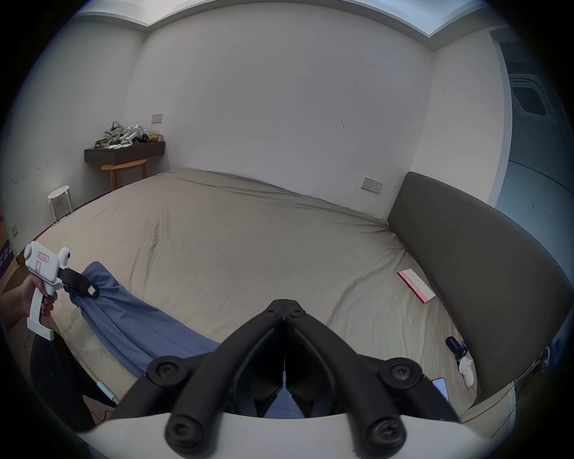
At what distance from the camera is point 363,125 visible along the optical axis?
1066mm

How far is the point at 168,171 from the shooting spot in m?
1.214

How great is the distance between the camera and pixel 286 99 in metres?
1.053

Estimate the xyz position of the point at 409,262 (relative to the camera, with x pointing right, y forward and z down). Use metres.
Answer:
(0.713, 0.815, 0.191)

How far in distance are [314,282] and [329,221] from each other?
556mm

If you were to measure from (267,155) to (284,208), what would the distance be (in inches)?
21.67

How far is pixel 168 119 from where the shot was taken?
3.851 ft

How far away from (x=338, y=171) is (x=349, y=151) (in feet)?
0.620

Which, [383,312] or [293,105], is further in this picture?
[293,105]

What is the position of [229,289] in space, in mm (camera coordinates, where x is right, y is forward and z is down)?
(-163, 442, 169)

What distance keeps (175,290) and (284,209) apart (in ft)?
2.492

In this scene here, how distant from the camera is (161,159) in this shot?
1.377 m

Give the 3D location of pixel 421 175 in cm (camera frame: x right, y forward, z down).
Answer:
(98.0, 94.4, -39.6)

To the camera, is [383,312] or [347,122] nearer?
[383,312]

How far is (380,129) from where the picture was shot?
105.6cm

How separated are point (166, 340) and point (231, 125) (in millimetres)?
1462

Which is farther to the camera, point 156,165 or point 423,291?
point 156,165

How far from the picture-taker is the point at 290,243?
71.6cm

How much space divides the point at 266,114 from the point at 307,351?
1442mm

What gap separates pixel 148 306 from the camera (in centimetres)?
30.1

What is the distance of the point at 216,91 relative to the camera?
105.0cm

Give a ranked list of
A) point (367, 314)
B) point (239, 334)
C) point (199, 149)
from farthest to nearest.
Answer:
point (199, 149) → point (367, 314) → point (239, 334)

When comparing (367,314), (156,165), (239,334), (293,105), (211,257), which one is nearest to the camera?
(239,334)
